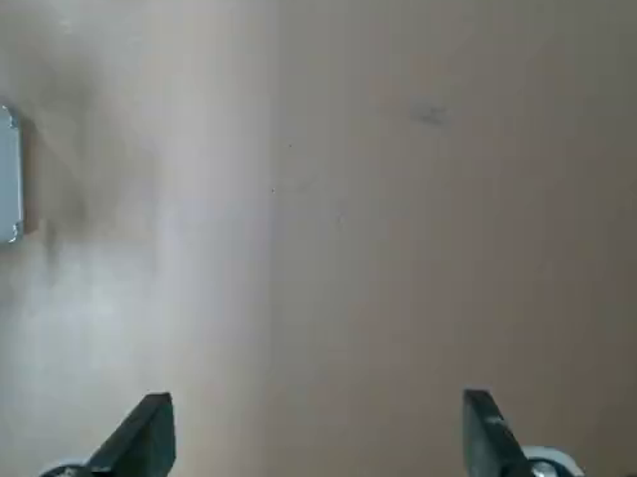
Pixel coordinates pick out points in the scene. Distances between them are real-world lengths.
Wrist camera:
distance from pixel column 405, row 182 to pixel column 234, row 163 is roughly 20.1 centimeters
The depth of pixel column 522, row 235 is 55.9 centimeters.
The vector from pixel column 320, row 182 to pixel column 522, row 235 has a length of 24.1 centimeters.
